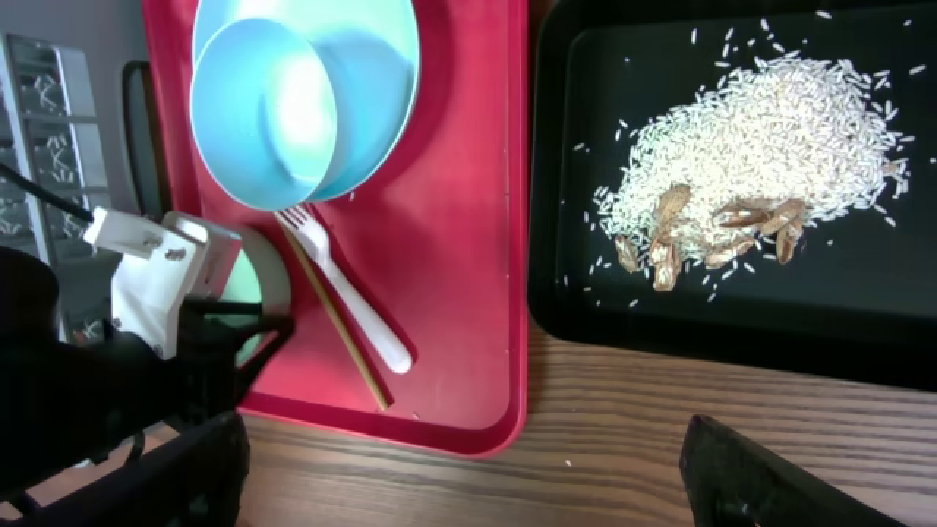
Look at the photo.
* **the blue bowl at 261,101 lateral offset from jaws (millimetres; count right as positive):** -154
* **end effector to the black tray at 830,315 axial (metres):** 0.153
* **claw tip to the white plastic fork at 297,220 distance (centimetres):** 30.4
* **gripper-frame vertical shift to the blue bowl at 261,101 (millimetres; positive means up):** 34
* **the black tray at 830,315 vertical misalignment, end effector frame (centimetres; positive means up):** -6.3
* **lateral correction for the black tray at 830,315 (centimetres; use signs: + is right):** 20.1
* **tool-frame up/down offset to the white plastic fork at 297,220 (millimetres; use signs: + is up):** -50
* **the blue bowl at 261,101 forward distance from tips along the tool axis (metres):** 0.298
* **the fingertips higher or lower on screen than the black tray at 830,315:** lower
